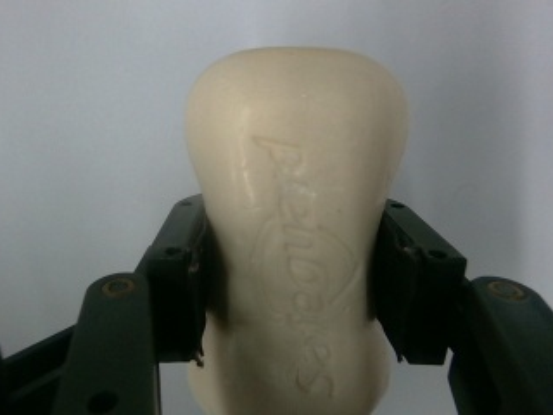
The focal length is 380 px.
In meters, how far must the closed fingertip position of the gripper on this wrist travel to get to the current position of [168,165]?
0.086

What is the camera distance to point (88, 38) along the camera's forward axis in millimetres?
163

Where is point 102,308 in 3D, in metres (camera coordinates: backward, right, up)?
(-0.057, -0.027, -0.016)

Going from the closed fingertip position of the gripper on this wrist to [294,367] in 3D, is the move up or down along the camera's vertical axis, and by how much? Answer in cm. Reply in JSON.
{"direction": "down", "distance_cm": 2.4}

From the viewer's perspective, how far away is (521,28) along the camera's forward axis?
0.562 ft

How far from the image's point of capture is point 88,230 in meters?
0.181

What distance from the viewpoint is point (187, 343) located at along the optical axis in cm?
6.9

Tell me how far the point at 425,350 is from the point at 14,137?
7.54 inches

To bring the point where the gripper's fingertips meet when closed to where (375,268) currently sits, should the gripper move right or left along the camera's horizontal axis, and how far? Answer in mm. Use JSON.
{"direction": "right", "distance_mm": 20}

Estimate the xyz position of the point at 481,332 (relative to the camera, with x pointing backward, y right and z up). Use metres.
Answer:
(-0.061, 0.032, -0.020)

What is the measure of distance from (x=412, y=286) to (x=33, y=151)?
179 mm

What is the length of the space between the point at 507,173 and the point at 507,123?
23 millimetres

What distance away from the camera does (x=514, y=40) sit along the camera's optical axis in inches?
6.78

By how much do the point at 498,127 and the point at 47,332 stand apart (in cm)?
24.7

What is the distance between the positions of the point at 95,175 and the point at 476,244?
0.618 feet

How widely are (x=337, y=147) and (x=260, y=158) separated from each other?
0.014 m

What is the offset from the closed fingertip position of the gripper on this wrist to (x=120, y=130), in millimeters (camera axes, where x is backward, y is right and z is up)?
(-59, -74, 43)

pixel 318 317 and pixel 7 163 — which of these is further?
pixel 7 163

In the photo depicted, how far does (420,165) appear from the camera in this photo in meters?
0.181

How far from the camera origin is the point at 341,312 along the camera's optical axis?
7.1 centimetres

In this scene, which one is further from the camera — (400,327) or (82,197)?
(82,197)

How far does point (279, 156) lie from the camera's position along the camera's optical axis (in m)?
0.065

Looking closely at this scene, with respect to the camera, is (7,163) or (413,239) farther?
(7,163)

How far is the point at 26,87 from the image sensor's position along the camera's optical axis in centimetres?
16.6

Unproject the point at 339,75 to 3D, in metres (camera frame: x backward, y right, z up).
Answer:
(-0.069, 0.011, 0.024)
